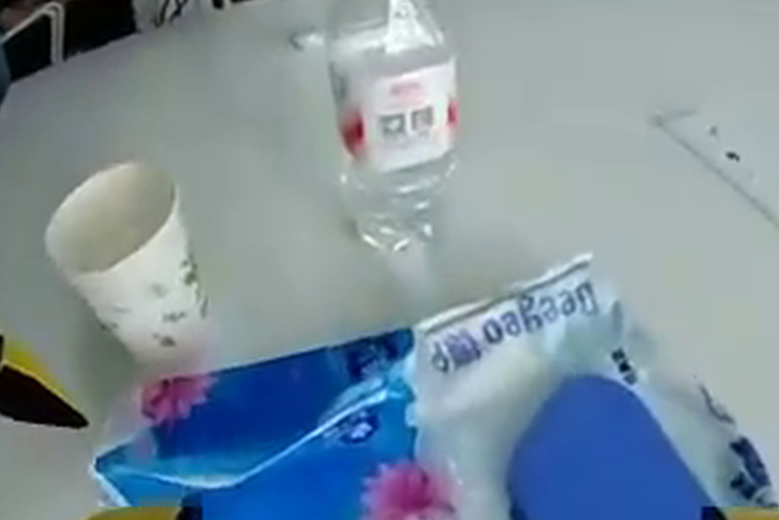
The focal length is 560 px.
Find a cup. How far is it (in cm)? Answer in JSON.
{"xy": [113, 236], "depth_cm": 24.5}
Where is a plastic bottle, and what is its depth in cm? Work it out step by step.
Location: (390, 57)
Edges: (334, 88), (453, 76)
Size in the image = sqrt((453 - 334)^2 + (88 - 76)^2) = 120 px
Physical size: about 5.2 cm
Distance from the camera = focal length * physical size / size in the image = 560 * 5.2 / 120 = 24.3 cm
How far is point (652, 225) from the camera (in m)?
0.32
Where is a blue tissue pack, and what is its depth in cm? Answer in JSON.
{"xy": [292, 449], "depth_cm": 18.3}
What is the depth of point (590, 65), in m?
0.47
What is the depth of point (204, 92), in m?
0.45
